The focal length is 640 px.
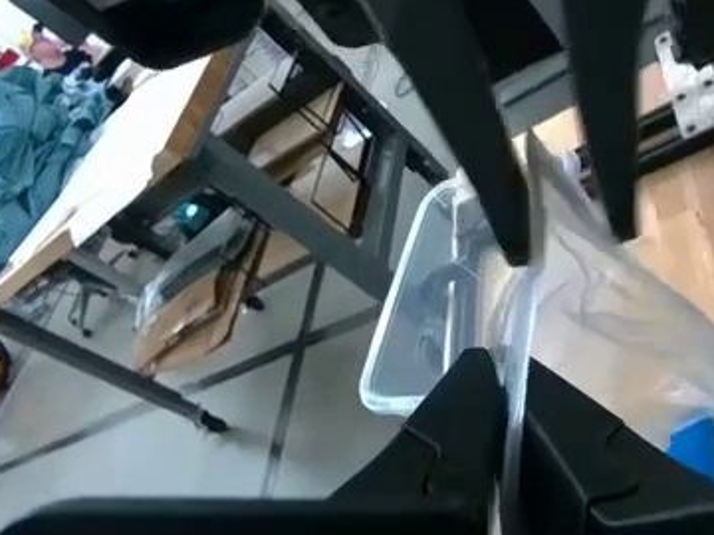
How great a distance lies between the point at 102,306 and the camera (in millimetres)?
4100

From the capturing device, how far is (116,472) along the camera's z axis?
3.317 metres

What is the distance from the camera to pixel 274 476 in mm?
2350

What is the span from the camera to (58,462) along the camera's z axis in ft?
12.799

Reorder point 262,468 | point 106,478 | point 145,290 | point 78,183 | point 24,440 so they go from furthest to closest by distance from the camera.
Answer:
point 24,440 > point 106,478 > point 145,290 > point 262,468 > point 78,183

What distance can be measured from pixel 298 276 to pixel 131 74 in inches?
51.50

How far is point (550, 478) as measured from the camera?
6.8cm

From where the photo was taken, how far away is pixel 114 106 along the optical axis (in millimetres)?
1977

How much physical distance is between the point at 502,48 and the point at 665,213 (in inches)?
81.67

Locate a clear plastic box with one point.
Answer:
[417, 302]

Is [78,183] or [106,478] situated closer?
[78,183]

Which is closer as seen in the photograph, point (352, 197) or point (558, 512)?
point (558, 512)

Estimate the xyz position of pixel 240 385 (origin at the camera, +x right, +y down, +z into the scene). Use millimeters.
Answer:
(-497, 518, 2907)

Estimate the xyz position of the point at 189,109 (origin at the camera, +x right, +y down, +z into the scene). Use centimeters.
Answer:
(-35.2, -33.8, 142.7)

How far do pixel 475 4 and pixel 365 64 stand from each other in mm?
1347

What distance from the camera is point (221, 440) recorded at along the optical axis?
2754 mm

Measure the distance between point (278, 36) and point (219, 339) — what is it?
3.198ft

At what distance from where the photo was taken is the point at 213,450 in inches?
108.86

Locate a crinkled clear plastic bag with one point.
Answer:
[631,327]
